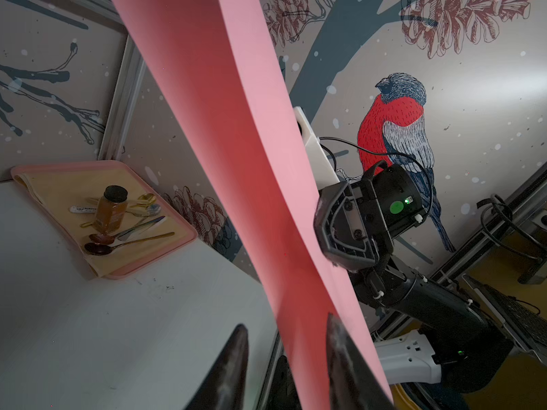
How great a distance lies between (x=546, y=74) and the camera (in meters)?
0.438

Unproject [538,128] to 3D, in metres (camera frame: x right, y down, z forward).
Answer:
(0.586, -0.157, 0.468)

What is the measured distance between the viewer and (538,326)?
475mm

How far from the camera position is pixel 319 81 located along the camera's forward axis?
0.563 metres

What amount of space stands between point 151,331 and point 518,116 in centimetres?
88.4

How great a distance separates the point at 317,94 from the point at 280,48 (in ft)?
0.450

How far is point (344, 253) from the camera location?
0.141m

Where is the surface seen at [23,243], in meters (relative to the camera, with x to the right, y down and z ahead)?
(-0.483, 0.070, 0.479)

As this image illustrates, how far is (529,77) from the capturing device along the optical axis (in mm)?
448

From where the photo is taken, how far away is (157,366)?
433 millimetres

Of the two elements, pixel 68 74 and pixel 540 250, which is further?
pixel 68 74

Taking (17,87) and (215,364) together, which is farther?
(17,87)

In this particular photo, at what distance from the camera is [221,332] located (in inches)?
21.32

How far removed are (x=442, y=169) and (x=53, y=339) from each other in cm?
83.6

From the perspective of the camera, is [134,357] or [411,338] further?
[134,357]

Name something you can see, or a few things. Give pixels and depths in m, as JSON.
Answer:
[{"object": "pink tray", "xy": [67, 165], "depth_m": 0.663}]

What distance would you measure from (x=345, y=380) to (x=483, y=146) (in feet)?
2.192

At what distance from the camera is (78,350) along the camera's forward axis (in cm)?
39.8
